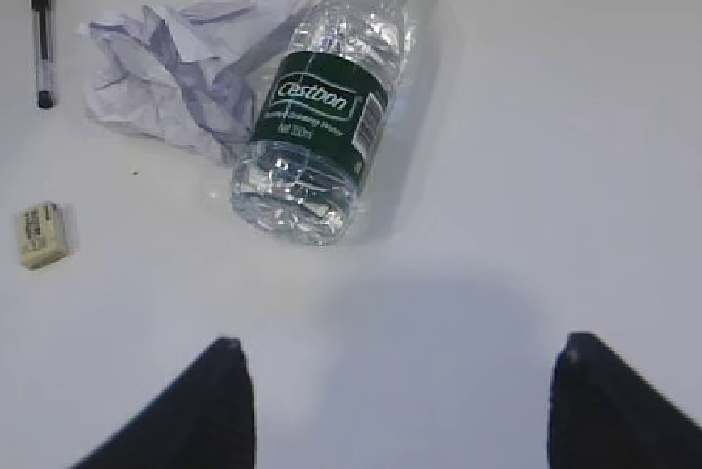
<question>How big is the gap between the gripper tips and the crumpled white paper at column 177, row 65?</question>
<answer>27.7 centimeters.</answer>
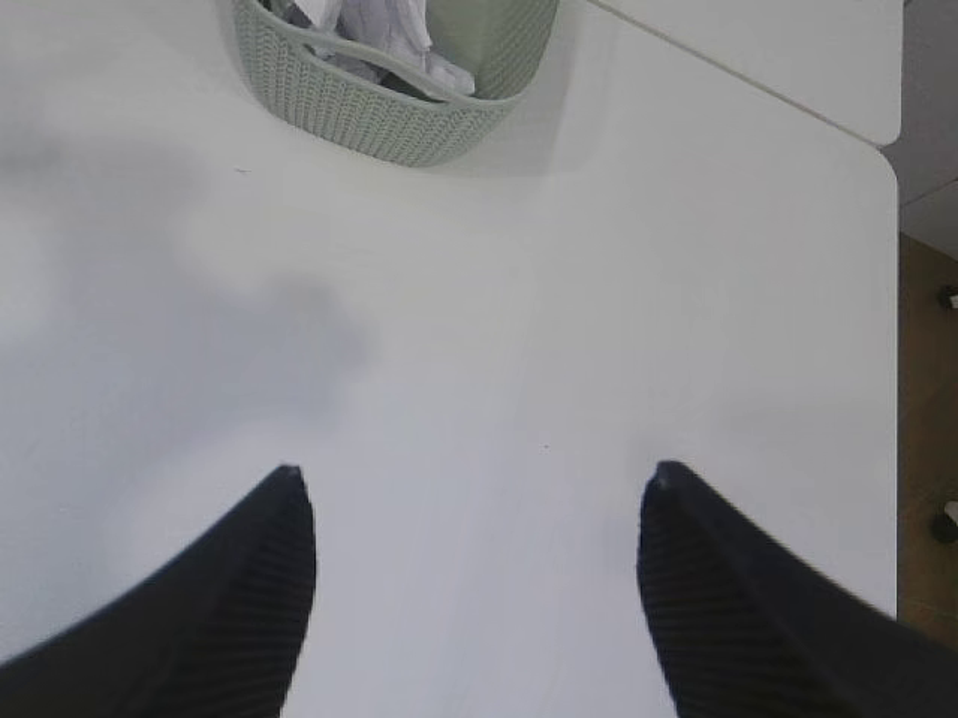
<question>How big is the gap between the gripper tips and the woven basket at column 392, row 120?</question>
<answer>27.9 centimeters.</answer>
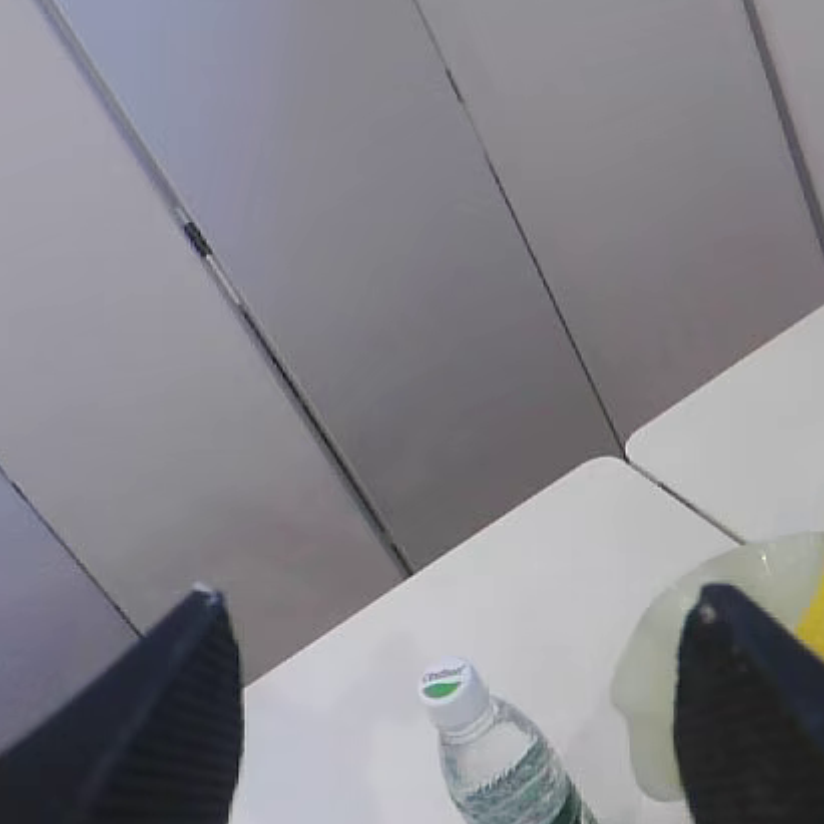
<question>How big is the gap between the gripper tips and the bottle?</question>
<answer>43.9 centimeters.</answer>
